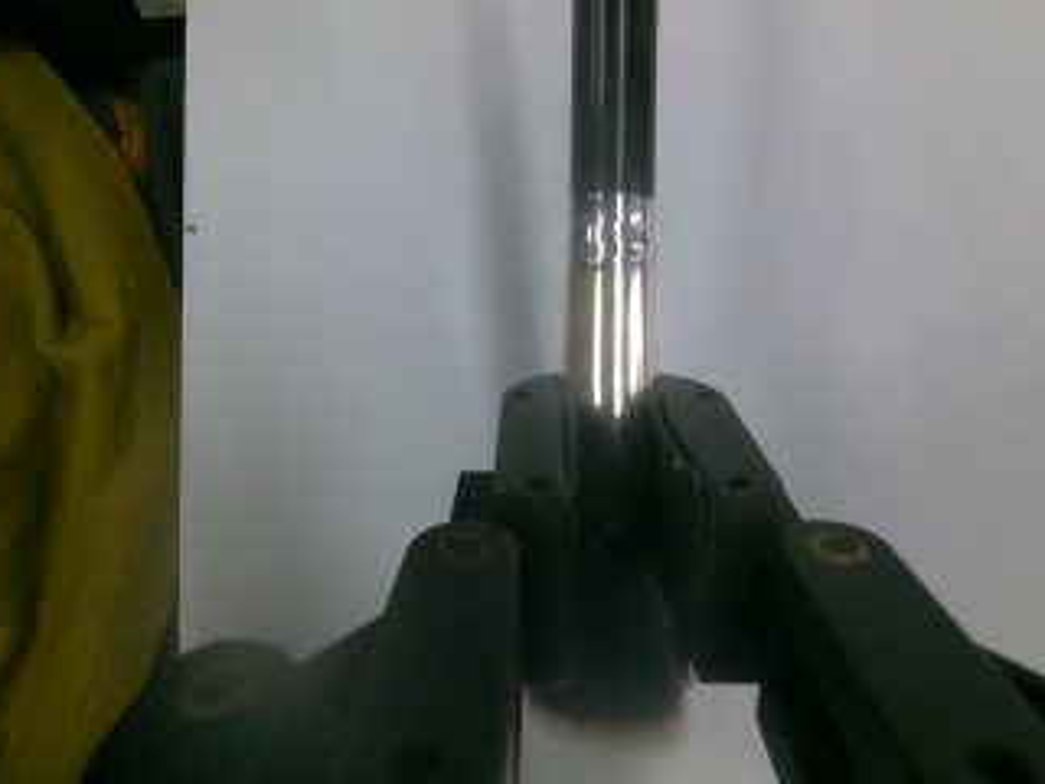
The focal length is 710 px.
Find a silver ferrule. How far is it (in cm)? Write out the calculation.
Pixel: (609, 351)
Edge pixels: (609, 194), (609, 413)
Span in pixels = 413 − 194 = 219 px
True span ≈ 2.6 cm
Distance from the camera = focal length × true span ÷ span in pixels = 710 × 2.6 ÷ 219 = 8.4 cm
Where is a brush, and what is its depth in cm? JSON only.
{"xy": [615, 690], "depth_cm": 8.4}
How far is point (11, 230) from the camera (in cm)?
24.2
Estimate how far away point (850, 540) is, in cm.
6.7
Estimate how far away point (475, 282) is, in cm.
17.0
